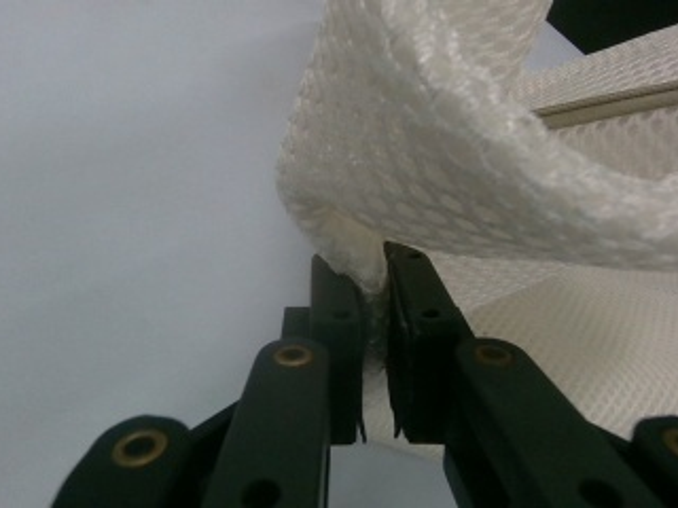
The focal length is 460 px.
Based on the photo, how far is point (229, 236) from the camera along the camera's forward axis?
0.180 metres

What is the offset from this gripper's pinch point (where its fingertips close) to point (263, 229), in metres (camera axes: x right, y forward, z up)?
(-0.036, 0.074, 0.018)

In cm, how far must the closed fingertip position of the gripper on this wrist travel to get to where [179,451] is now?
6.5

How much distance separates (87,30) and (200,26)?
5.6cm

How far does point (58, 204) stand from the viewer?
0.526ft

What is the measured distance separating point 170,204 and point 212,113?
0.186 ft

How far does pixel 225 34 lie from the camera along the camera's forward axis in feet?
0.796

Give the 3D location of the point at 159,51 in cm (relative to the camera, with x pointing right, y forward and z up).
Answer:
(-8.6, 21.7, 9.7)

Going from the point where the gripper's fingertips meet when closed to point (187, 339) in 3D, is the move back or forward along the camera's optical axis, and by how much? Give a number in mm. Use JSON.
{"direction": "forward", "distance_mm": 39}

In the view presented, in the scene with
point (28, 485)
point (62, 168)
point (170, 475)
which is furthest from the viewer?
point (62, 168)

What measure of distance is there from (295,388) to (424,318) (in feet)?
0.090

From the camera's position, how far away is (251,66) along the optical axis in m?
0.237

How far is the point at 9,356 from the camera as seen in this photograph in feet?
0.429

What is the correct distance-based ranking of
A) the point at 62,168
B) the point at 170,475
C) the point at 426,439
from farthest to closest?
the point at 62,168 → the point at 426,439 → the point at 170,475

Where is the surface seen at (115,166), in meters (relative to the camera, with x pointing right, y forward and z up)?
(-0.088, 0.177, 0.035)

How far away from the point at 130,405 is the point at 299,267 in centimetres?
7.9

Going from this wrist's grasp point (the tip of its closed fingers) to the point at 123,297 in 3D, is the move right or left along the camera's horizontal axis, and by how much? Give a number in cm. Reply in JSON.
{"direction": "left", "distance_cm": 7.8}

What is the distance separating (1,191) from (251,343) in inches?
4.02

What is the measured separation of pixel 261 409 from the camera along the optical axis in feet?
0.201

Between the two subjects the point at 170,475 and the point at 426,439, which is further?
the point at 426,439

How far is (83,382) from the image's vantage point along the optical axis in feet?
0.442

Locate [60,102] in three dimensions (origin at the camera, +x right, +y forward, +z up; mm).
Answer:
(-113, 182, 62)

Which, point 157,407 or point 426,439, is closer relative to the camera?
point 426,439

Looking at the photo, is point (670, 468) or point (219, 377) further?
point (219, 377)

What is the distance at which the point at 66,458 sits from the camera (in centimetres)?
12.5

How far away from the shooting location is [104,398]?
13.5 cm
